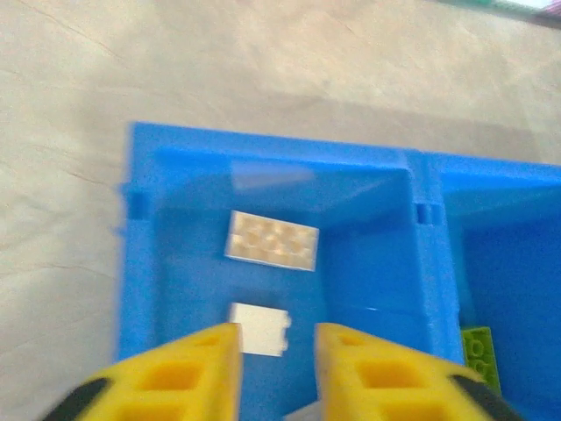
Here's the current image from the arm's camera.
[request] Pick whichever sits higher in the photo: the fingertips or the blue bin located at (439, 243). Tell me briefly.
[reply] The blue bin located at (439, 243) is higher in the photo.
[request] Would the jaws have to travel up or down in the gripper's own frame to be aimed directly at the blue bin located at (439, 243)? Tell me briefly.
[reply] Shift down.
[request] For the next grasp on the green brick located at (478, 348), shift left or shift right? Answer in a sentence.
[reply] Compared with the jaws, the green brick located at (478, 348) is off to the right.
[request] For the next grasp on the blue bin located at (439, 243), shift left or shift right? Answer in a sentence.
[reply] Compared with the jaws, the blue bin located at (439, 243) is off to the right.
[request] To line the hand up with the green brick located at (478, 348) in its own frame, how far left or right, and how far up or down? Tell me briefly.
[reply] Go 17.2 centimetres right and 15.9 centimetres down.
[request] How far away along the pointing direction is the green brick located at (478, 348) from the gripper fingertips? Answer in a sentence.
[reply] Ignoring sideways offset, the green brick located at (478, 348) is ahead of the fingertips along the gripper's axis by 14.1 centimetres.
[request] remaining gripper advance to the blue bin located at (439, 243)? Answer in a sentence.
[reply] Moving straight along its axis, the tool tip reaches the level of the blue bin located at (439, 243) after 8.8 centimetres.
